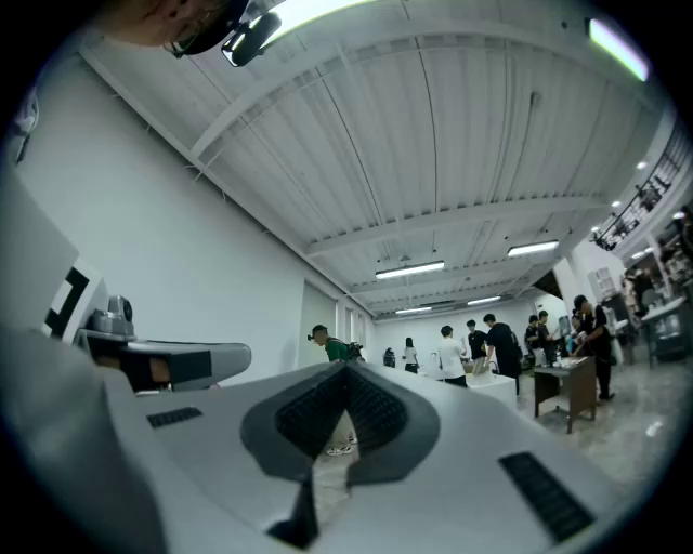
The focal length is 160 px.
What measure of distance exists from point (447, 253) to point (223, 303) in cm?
335.8

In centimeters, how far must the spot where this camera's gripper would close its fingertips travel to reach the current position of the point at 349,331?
432.5

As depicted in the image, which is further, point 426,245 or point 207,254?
point 426,245

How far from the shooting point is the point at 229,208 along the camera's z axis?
144.9 centimetres

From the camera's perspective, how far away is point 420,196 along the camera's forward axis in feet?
5.515

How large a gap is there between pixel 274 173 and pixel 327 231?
40.04 inches

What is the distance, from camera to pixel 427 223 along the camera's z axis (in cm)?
184.4

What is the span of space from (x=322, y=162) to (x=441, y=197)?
1387mm

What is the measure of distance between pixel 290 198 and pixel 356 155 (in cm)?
86.4

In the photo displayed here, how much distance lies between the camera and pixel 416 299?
4.635 metres

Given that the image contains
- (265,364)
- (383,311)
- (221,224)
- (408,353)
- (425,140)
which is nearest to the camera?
(425,140)

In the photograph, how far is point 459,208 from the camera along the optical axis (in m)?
1.750

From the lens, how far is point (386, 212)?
1.930 metres

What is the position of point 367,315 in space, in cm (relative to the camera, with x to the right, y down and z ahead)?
(62.8, 112.3, 507.1)

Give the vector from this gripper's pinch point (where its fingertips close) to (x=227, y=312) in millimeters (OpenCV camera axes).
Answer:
(-1129, 253, 1231)

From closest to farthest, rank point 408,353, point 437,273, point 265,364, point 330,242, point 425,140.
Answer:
point 425,140 < point 265,364 < point 330,242 < point 437,273 < point 408,353

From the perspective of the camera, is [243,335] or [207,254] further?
[243,335]

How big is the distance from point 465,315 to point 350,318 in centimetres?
370.6

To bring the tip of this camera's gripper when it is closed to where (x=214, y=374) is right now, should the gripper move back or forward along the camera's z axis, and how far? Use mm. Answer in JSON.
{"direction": "back", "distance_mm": 19}

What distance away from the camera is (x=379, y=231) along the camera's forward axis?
6.735 ft

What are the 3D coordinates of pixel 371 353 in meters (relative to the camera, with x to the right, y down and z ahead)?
(0.786, 2.384, 5.019)

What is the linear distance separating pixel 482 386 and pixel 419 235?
2543 mm

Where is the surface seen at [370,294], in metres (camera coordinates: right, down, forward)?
(0.641, 0.415, 4.481)

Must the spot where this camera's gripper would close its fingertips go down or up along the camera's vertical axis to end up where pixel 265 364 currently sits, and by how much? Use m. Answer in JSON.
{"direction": "down", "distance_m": 0.892}

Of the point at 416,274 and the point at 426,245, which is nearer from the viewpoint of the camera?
the point at 426,245

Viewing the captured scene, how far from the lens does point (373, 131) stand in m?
1.092

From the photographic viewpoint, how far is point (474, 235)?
2.189m
